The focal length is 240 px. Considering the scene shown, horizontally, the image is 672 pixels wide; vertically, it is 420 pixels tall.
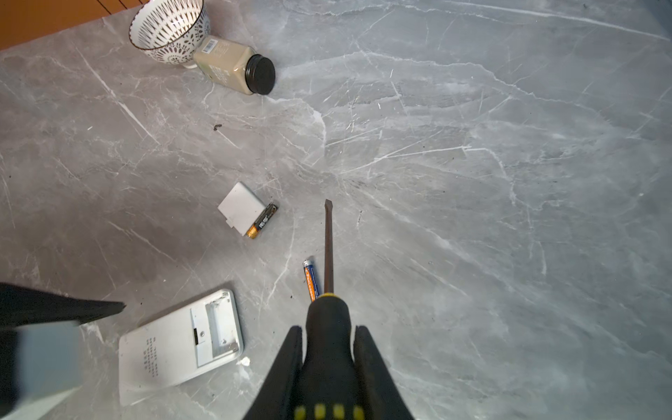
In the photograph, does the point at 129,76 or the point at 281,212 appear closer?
the point at 281,212

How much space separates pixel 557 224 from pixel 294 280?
0.246 meters

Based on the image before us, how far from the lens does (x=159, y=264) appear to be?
0.274 meters

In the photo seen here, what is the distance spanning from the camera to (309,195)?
26.4 centimetres

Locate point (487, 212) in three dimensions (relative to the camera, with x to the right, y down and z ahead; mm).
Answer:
(151, 8, 223)

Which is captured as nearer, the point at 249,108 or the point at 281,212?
the point at 281,212

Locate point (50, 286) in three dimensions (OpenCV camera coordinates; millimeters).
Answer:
(-347, 97, 294)

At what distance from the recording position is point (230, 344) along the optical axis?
0.749 ft

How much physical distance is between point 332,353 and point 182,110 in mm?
386

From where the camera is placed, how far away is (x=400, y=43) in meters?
0.307

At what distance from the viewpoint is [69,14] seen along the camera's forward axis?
0.466 m

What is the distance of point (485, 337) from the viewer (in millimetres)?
194

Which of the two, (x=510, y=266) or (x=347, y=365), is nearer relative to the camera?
(x=347, y=365)

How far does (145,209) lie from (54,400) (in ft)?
0.805

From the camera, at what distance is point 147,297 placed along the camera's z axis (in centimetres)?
26.5

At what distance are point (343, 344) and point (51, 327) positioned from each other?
0.427 feet

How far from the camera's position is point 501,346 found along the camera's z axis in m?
0.190

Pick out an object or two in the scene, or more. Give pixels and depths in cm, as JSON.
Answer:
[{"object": "patterned bowl", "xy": [169, 30], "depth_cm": 36.7}, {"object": "screwdriver", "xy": [329, 247], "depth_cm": 15.3}, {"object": "toppled jar", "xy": [232, 65], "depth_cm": 29.2}]
